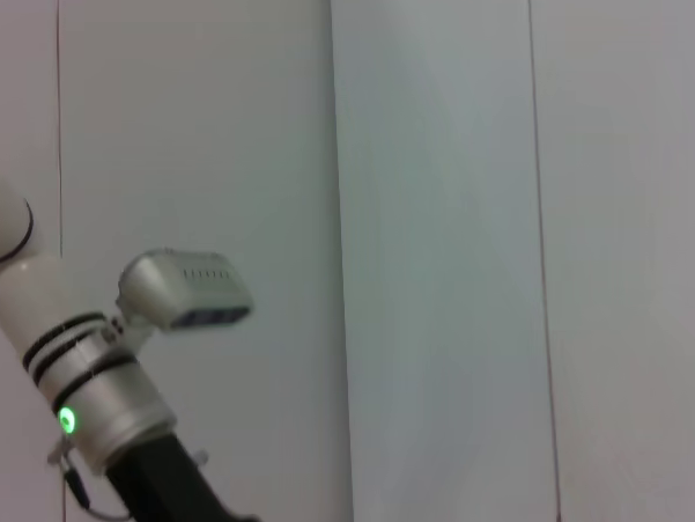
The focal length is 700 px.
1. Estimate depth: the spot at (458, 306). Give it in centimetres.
77
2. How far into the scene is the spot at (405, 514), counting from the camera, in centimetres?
88
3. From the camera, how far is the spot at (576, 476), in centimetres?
62
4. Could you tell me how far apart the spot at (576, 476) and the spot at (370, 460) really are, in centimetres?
38
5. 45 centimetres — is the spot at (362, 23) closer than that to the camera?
no
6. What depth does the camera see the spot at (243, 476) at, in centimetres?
92
